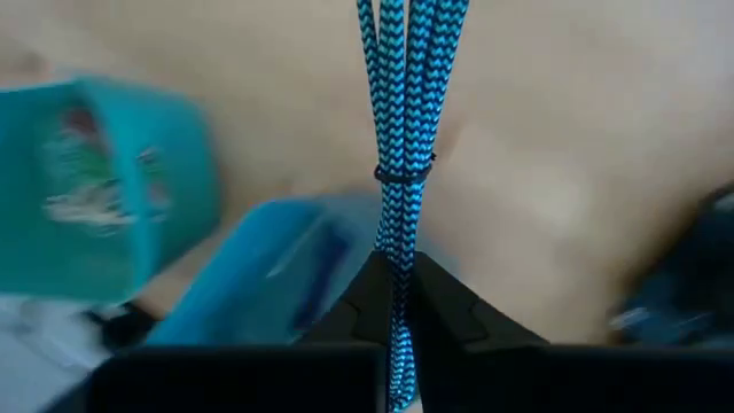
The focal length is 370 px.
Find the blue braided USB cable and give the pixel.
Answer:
[401,103]

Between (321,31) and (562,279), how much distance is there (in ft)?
0.942

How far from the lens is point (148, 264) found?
0.304 meters

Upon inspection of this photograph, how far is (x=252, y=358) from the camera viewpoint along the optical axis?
0.034 m

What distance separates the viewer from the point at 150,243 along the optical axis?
0.299m

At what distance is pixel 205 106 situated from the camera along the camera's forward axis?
1.196 feet

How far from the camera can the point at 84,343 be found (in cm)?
52.0

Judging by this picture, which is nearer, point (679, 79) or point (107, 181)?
point (679, 79)

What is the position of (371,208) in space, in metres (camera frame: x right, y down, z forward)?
(0.005, 0.004, 0.338)

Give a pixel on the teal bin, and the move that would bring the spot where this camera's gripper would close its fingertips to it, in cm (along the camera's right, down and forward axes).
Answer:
[98, 189], offset (-31.7, -3.4, 31.6)

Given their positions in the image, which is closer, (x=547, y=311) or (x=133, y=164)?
(x=133, y=164)

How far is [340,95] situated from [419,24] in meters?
0.255

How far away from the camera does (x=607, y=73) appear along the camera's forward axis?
0.854ft

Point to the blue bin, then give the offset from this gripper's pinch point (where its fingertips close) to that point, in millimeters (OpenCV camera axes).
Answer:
(275,275), offset (-102, 56, 274)

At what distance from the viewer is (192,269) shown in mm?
427

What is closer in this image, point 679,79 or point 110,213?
point 679,79

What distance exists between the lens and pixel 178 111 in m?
0.346

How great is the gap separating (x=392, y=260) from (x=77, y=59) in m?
0.470

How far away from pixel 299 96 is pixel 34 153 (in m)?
0.335

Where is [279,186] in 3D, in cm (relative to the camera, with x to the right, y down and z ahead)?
(-8.3, -1.7, 36.2)
